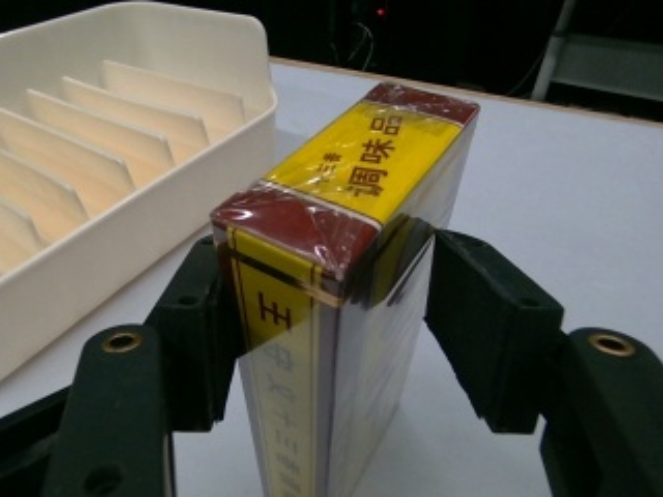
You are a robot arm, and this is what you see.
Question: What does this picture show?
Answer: A black two-fingered gripper is around an upright, plastic-wrapped yellow and dark red box with Chinese writing on a pale table, beside a white container with dividers.

Question: I'd like the distance from the camera to the box near (347,208). [meters]
Answer: About 0.059m from the camera.

Question: When you look at this photo, can you tell me which of the two, the spot at pixel (438,249) or the spot at pixel (454,382), is positioned farther away from the camera that took it?
Answer: I'd go with the spot at pixel (454,382).

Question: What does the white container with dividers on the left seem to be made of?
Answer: Plastic

Question: Compute the depth of the tray near (15,301) in camera coordinates. [meters]
Answer: It's 0.159m away.

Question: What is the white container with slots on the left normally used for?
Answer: Organizing and storing small items

